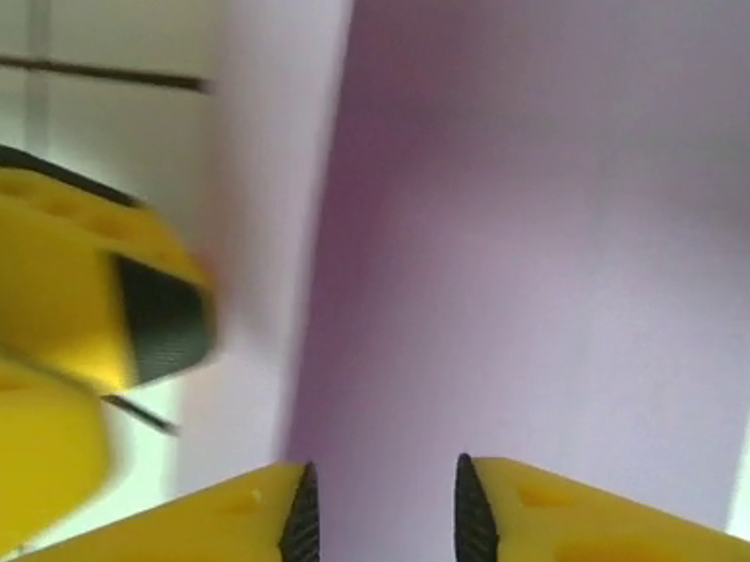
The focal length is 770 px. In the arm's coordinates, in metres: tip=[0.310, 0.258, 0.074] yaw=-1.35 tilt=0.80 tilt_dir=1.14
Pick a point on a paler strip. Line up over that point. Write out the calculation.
Paler strip: at (295, 72)
Going straight down, the gripper lands at: (597, 398)
Error right in the image ≈ -0.071 m
Error up in the image ≈ 0.067 m
Image right, in the arm's axes = (cos(yaw), sin(yaw)) = (cos(-1.35), sin(-1.35)) = (0.219, -0.976)
Image up, in the arm's axes = (-sin(yaw), cos(yaw)) = (0.976, 0.219)
Move = error right * image right + error up * image up = -0.071 * (0.219, -0.976) + 0.067 * (0.976, 0.219) = (0.050, 0.084) m
Target = tip + move = (0.310, 0.258) + (0.050, 0.084) = (0.360, 0.342) m
Distance to move = sqrt(0.050^2 + 0.084^2) = 0.098 m
Lined up to begin with (within 0.02 m)? 0.098 >= 0.02, so no
